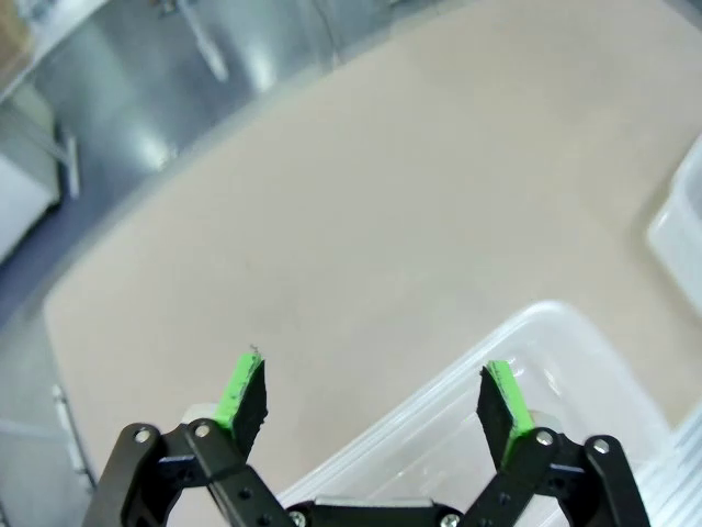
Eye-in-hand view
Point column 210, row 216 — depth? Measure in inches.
Approximately 17.2 inches

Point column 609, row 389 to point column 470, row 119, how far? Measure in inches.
Approximately 12.7 inches

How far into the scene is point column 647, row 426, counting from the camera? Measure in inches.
Approximately 11.4 inches

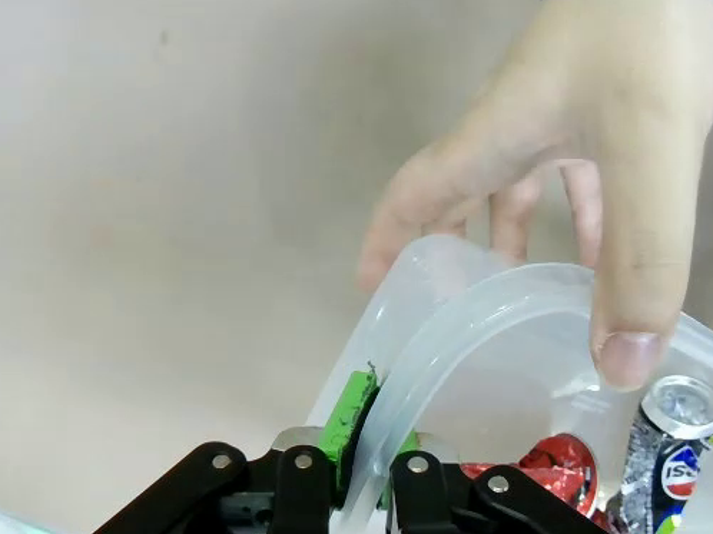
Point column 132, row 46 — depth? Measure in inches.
Approximately 11.1 inches

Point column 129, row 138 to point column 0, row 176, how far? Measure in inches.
Approximately 4.0 inches

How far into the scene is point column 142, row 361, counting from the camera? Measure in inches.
Approximately 13.6 inches

